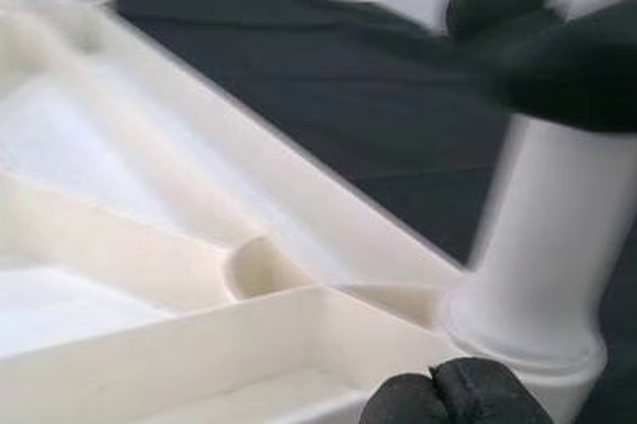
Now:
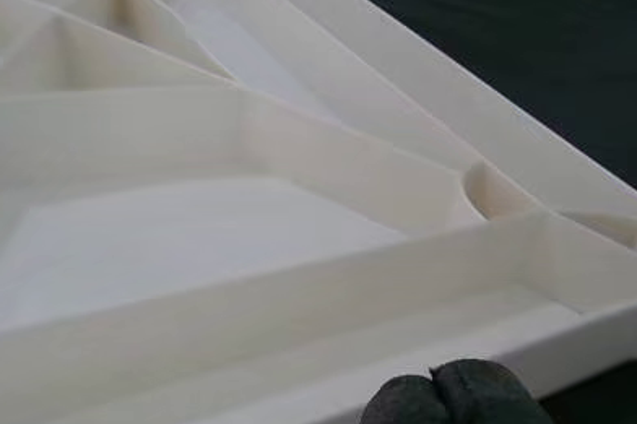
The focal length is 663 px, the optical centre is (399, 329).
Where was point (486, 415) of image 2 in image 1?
on the gripper
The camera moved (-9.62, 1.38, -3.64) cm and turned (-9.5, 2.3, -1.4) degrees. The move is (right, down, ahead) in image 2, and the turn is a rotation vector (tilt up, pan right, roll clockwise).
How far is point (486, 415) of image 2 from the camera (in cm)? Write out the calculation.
Match in image 1: it moves with the camera, so can't triangulate
Depth by eye ≈ 7.5 cm
